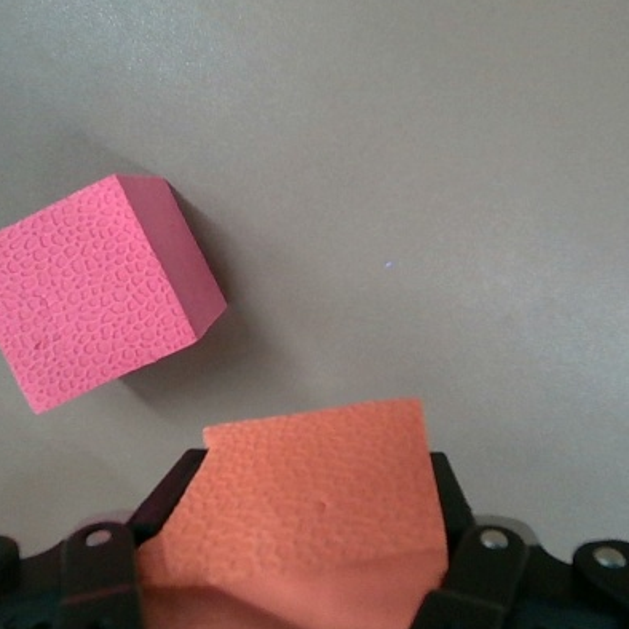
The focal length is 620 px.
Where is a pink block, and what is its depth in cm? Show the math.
Position in the image: (94, 286)
Edge pixels: (51, 206), (131, 369)
Apparent size = sqrt((131 - 51)^2 + (369 - 206)^2) = 182 px
Real size ≈ 5.8 cm
Depth = focal length * real size / apparent size = 620 * 5.8 / 182 = 19.8 cm
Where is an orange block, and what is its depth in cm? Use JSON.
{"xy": [307, 524], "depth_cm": 11.2}
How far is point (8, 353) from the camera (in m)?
0.199
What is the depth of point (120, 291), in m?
0.198
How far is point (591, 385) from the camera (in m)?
0.270
